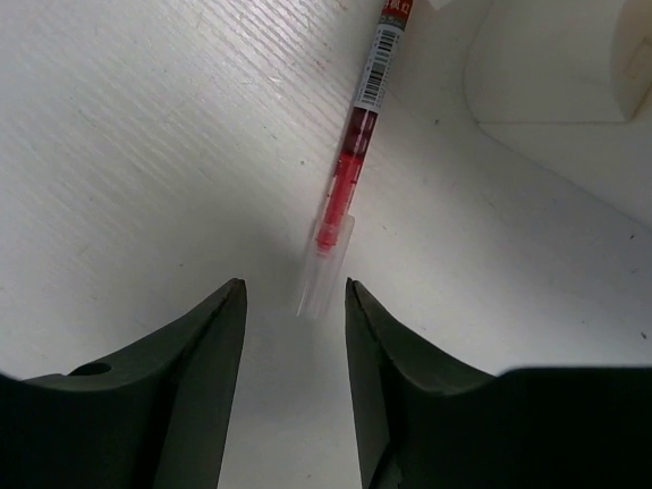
<question>fingertips to the red pen, forward component along the gripper's axis only?</question>
<answer>0.031 m</answer>
<question>The red pen sits on which side of the fingers, left or right?</question>
<answer>right</answer>
